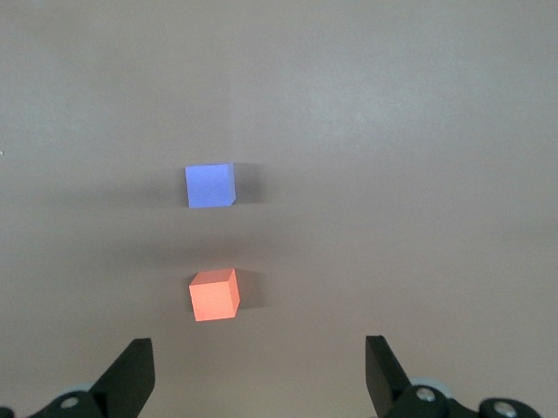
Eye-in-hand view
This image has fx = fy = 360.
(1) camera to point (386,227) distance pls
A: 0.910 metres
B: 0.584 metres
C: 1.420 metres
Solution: B
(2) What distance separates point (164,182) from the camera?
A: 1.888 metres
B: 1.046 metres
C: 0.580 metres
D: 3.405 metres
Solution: C
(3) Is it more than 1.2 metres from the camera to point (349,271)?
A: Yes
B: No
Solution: B
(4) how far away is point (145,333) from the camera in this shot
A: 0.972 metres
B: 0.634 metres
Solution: B
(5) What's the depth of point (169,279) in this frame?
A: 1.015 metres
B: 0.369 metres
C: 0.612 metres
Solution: C
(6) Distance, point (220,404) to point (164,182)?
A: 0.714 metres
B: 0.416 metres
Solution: B
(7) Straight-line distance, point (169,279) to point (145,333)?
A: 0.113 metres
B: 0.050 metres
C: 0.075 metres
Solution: A
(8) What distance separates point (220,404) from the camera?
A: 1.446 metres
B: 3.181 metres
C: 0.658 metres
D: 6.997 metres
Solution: C
